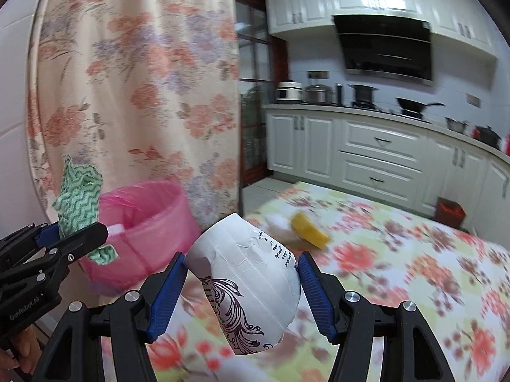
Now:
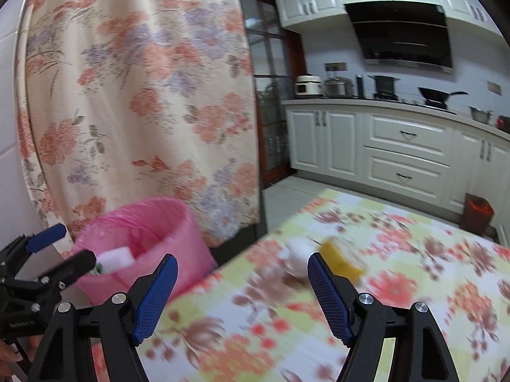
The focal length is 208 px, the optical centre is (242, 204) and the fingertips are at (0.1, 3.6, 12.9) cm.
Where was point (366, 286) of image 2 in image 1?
[332, 252]
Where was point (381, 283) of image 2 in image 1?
[345, 251]
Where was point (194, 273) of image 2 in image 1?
[182, 247]
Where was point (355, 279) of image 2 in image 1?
[323, 247]
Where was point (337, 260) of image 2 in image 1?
[306, 225]
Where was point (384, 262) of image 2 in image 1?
[348, 235]
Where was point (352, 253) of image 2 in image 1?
[319, 223]
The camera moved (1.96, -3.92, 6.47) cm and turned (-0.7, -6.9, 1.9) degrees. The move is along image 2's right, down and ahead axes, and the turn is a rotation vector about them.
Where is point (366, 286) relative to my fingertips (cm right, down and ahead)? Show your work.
Same point in image 1: (332, 252)
Lens distortion: too large to triangulate
Depth ~ 22.0 cm
Right of the camera ~ 16.1 cm
Down from the camera ~ 10.7 cm
From the fingertips = (right, down, depth) - fingertips = (16.1, 10.7, 22.0) - (0.1, 3.6, 12.9) = (16.0, 7.1, 9.1) cm
Between the fingers? no
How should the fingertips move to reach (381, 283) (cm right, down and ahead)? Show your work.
Same point in image 1: (345, 251)
Lens distortion: too large to triangulate
Depth ~ 21.6 cm
Right of the camera ~ 18.5 cm
Down from the camera ~ 10.6 cm
From the fingertips = (right, down, depth) - fingertips = (18.5, 10.6, 21.6) - (0.1, 3.6, 12.9) = (18.4, 7.0, 8.7) cm
Between the fingers? no
